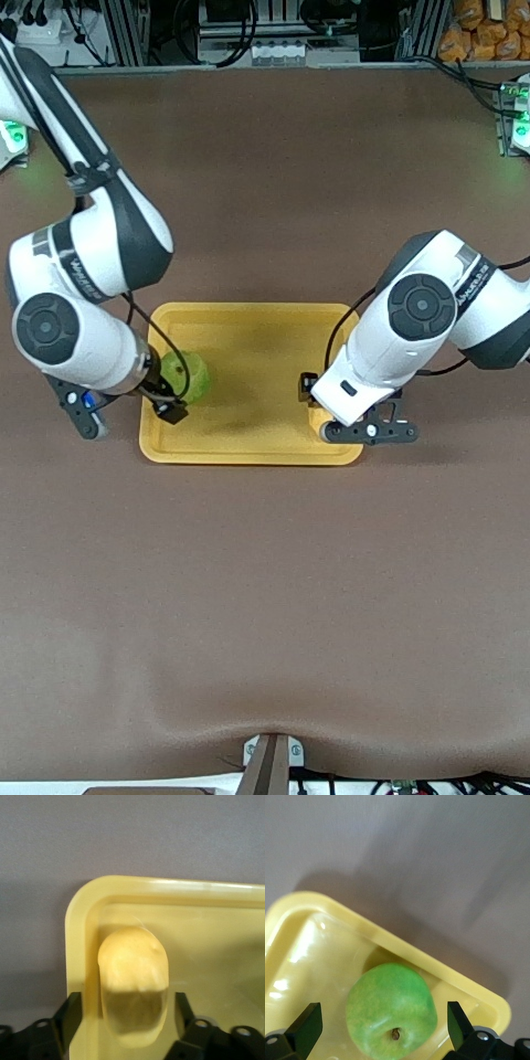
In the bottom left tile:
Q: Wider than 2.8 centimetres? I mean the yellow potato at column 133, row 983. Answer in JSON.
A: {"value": true}
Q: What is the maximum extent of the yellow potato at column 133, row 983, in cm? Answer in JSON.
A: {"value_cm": 9.0}
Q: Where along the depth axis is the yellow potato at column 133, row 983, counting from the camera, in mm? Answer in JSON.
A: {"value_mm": 147}
